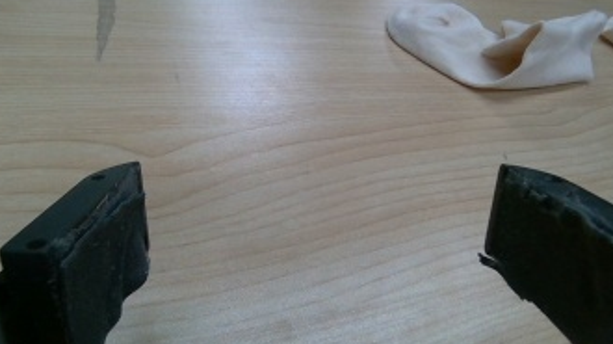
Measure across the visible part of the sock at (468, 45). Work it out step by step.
Actual size ≈ 12.3 cm
Opposite edges: (399, 42), (590, 52)
Size in pixels = √((590 - 399)² + (52 - 42)²) = 191 px
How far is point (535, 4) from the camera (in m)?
0.334
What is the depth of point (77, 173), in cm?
14.3
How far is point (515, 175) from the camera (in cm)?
8.5
